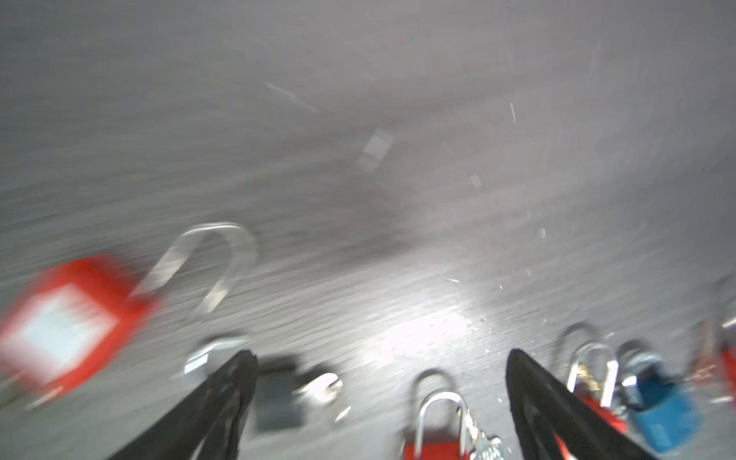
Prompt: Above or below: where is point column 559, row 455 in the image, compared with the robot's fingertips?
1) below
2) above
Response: 1)

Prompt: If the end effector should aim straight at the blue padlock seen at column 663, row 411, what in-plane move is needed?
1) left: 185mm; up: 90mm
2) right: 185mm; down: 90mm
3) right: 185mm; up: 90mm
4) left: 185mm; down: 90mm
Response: 2)

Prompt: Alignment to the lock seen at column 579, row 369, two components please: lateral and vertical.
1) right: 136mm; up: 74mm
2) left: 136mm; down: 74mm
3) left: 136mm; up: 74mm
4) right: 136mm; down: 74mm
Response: 4)

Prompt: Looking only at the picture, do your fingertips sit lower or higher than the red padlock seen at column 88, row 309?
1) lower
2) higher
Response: 1)

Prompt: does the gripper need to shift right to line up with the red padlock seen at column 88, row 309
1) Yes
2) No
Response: 2)

